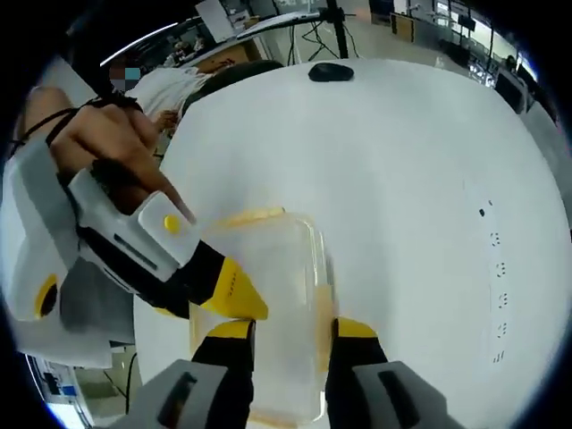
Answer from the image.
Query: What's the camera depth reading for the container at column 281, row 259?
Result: 20.9 centimetres
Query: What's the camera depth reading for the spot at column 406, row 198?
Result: 19.4 centimetres
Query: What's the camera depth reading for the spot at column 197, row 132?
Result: 36.8 centimetres
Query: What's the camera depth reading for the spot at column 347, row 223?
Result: 20.6 centimetres
